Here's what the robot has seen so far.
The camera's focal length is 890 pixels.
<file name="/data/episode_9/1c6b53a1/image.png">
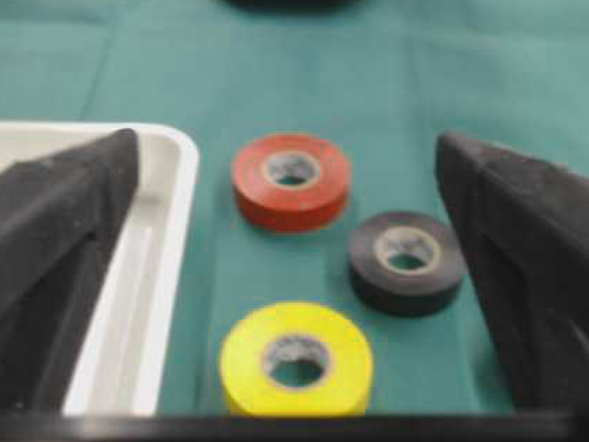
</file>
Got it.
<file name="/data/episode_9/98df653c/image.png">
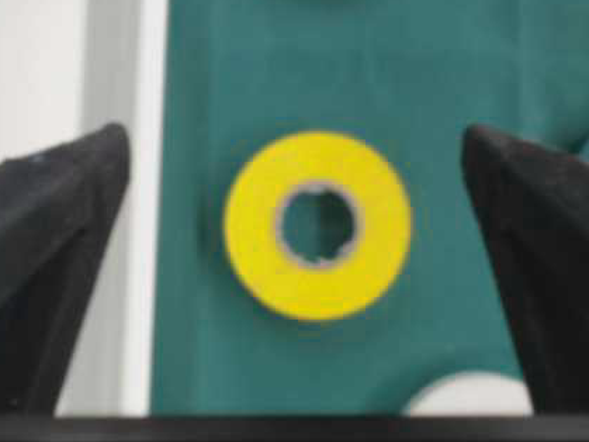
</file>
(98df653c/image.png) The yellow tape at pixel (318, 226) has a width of 76 millimetres.
